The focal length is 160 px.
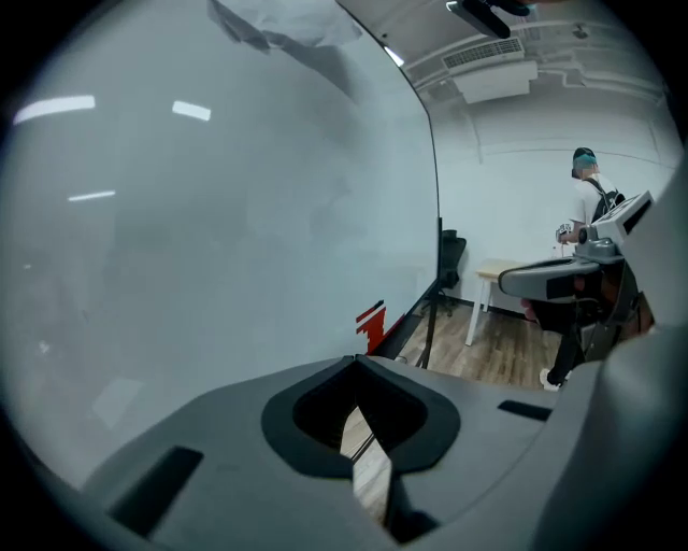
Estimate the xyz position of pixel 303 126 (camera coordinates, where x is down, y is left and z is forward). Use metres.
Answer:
(-0.181, 0.055, 0.152)

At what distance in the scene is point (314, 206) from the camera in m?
0.185

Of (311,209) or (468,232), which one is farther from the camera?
(468,232)

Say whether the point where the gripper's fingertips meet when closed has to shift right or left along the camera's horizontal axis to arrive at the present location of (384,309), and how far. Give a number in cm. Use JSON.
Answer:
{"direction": "right", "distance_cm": 7.1}

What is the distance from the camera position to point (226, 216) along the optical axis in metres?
0.115

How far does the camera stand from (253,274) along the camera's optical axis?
14.0cm

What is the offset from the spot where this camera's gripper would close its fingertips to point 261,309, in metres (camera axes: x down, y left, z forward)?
(-0.019, 0.095, 0.040)

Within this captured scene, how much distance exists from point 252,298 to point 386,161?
353mm

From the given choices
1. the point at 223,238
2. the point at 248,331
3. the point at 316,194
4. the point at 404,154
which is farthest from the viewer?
the point at 404,154

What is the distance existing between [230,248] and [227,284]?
0.032 meters

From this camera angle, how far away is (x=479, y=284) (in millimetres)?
1221

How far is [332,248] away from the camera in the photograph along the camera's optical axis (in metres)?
0.216

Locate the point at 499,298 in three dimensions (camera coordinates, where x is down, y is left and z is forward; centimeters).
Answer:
(31.9, -204.5, 173.2)

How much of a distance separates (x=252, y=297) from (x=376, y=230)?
235 mm

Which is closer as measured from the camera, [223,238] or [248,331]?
[223,238]

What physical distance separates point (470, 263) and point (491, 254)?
0.332 m

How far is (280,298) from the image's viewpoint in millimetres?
165

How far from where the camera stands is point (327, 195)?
197 mm

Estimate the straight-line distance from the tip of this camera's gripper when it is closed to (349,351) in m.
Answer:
0.184

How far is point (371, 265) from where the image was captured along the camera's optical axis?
292 millimetres

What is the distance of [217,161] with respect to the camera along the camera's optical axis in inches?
3.90

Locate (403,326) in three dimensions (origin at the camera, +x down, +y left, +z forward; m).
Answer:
(0.140, -0.149, 0.420)

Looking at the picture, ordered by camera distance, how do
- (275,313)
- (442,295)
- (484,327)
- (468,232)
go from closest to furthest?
(275,313) → (484,327) → (468,232) → (442,295)

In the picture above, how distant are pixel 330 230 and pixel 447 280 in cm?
228.3

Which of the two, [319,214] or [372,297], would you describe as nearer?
[319,214]

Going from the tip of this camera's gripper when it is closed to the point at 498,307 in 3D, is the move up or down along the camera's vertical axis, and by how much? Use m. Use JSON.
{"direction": "down", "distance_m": 0.388}

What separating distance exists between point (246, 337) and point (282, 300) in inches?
2.06
